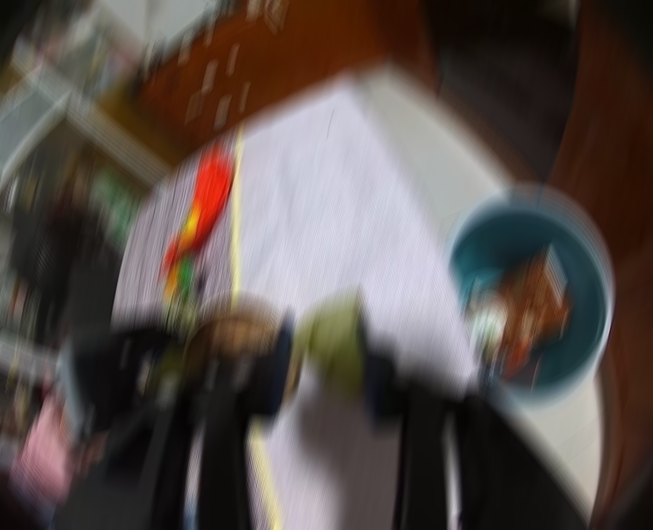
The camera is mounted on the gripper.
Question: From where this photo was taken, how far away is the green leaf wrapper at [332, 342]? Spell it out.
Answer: five inches

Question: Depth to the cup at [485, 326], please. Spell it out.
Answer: eleven inches

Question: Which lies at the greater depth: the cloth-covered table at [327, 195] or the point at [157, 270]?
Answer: the point at [157, 270]

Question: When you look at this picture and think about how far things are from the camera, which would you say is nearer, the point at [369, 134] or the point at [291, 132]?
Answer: the point at [369, 134]

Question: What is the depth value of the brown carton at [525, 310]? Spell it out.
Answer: ten inches

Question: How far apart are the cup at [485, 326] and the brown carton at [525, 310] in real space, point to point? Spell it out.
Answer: three inches

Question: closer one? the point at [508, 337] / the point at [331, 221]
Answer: the point at [331, 221]

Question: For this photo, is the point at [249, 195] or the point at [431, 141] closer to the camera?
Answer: the point at [249, 195]

